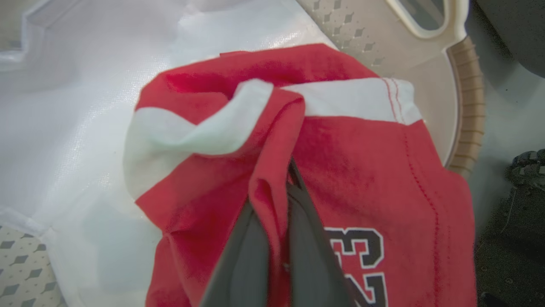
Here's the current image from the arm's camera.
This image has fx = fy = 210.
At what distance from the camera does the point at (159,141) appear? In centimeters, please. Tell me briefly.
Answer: Looking through the camera, the point at (159,141) is about 7.9cm away.
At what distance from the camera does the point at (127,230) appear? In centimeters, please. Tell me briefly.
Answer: Looking through the camera, the point at (127,230) is about 15.2cm away.
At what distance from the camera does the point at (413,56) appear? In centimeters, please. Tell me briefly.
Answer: Looking through the camera, the point at (413,56) is about 12.6cm away.
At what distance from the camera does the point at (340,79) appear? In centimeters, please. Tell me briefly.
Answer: Looking through the camera, the point at (340,79) is about 11.2cm away.
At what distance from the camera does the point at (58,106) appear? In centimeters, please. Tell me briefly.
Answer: Looking through the camera, the point at (58,106) is about 13.2cm away.
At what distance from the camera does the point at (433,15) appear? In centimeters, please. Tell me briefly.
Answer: Looking through the camera, the point at (433,15) is about 10.8cm away.
